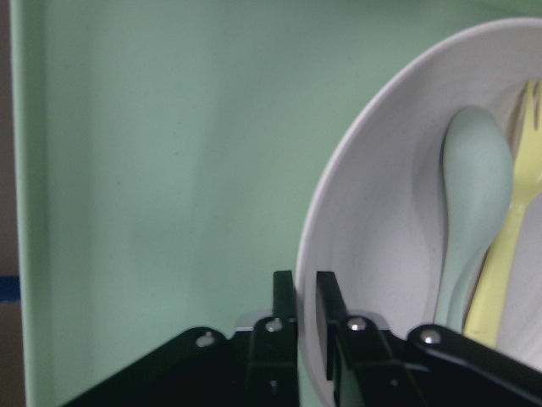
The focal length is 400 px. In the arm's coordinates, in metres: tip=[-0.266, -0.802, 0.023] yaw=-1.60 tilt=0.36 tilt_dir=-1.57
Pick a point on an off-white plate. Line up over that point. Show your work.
Off-white plate: pixel (375, 229)
Where the gripper would land: (287, 279)
Error right in the image ≈ 0.043 m
Error up in the image ≈ 0.019 m
Image right, in the arm's axes = (cos(yaw), sin(yaw)) = (cos(-1.60), sin(-1.60)) = (-0.029, -1.000)
Image up, in the arm's axes = (-sin(yaw), cos(yaw)) = (1.000, -0.029)
Move = error right × image right + error up × image up = 0.043 × (-0.029, -1.000) + 0.019 × (1.000, -0.029) = (0.018, -0.044) m
Goal = tip + move = (-0.266, -0.802) + (0.018, -0.044) = (-0.248, -0.846) m
Distance to move = √(0.018² + (-0.044)²) = 0.048 m
Lined up before moving (within 0.02 m)? 0.048 ≥ 0.02, so no
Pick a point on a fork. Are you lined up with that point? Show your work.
Fork: pixel (483, 324)
Where the gripper would land: (287, 279)
Error right in the image ≈ 0.103 m
Error up in the image ≈ -0.035 m
Image right, in the arm's axes = (cos(yaw), sin(yaw)) = (cos(-1.60), sin(-1.60)) = (-0.029, -1.000)
Image up, in the arm's axes = (-sin(yaw), cos(yaw)) = (1.000, -0.029)
Move = error right × image right + error up × image up = 0.103 × (-0.029, -1.000) + (-0.035) × (1.000, -0.029) = (-0.038, -0.102) m
Goal = tip + move = (-0.266, -0.802) + (-0.038, -0.102) = (-0.304, -0.904) m
Distance to move = √((-0.038)² + (-0.102)²) = 0.109 m
Lined up (within 0.02 m)? 0.109 ≥ 0.02, so no
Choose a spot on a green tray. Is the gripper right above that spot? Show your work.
Green tray: pixel (181, 125)
Where the gripper would land: (287, 279)
Error right in the image ≈ -0.043 m
Error up in the image ≈ 0.069 m
Image right, in the arm's axes = (cos(yaw), sin(yaw)) = (cos(-1.60), sin(-1.60)) = (-0.029, -1.000)
Image up, in the arm's axes = (-sin(yaw), cos(yaw)) = (1.000, -0.029)
Move = error right × image right + error up × image up = -0.043 × (-0.029, -1.000) + 0.069 × (1.000, -0.029) = (0.070, 0.041) m
Goal = tip + move = (-0.266, -0.802) + (0.070, 0.041) = (-0.196, -0.761) m
Distance to move = √(0.070² + 0.041²) = 0.081 m
Lined up (within 0.02 m)? 0.081 ≥ 0.02, so no
